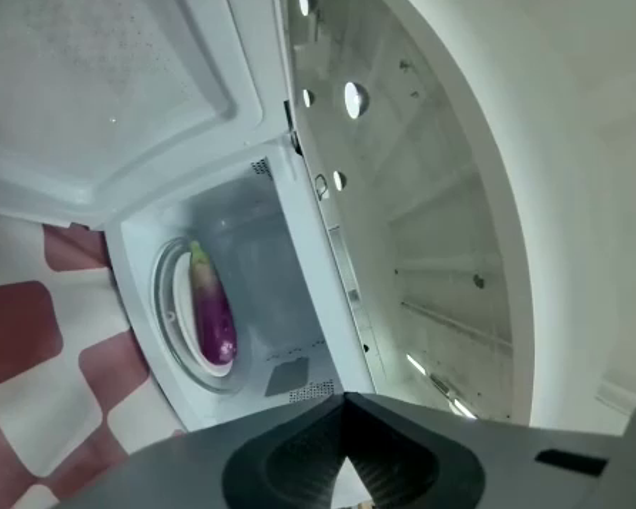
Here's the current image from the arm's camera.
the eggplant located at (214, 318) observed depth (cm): 25.9
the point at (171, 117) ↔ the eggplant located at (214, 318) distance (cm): 22.4
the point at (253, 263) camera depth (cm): 45.0
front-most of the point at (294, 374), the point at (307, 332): point at (294, 374)
